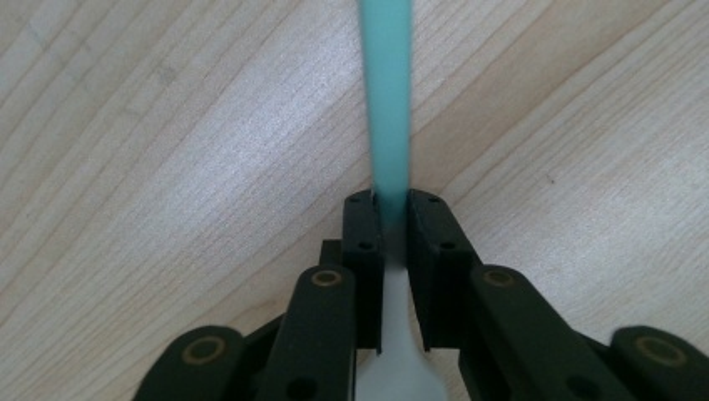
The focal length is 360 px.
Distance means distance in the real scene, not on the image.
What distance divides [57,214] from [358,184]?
0.095 m

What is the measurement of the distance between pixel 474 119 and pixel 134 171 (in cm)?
10.3

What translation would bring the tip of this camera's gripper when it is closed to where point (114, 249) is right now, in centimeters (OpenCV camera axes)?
(-8.6, 0.8, 0.1)

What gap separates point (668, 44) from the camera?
10.0 centimetres

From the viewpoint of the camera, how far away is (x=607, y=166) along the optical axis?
0.106m

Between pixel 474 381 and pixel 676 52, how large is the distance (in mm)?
105

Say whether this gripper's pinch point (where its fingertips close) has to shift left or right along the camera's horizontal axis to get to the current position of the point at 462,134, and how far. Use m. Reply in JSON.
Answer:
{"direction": "right", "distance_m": 0.022}

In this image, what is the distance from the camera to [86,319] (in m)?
0.119

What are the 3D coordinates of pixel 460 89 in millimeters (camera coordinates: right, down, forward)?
(30, -32, 104)

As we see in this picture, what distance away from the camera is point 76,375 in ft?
0.404

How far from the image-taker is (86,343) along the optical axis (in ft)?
0.397

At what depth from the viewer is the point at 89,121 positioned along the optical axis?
10.8 cm

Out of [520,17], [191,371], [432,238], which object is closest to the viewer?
[191,371]

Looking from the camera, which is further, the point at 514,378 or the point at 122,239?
the point at 122,239

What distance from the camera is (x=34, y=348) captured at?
0.122m

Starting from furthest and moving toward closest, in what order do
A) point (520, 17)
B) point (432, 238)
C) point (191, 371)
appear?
point (520, 17), point (432, 238), point (191, 371)

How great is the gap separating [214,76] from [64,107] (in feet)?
0.154

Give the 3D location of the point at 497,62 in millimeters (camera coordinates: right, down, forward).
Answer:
(40, -39, 102)

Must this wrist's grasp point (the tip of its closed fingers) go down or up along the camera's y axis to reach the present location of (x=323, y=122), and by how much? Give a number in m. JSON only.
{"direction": "up", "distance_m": 0.030}

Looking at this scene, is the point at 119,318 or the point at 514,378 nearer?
the point at 514,378

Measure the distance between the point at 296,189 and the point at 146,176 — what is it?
0.046 m

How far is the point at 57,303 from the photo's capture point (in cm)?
11.9

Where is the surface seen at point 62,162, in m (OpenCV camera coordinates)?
(-0.089, -0.012, 0.110)

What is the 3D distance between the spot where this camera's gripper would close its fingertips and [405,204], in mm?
22

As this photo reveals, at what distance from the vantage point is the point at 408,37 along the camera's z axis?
8.8 cm

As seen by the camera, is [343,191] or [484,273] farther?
[343,191]

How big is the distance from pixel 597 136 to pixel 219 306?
126mm
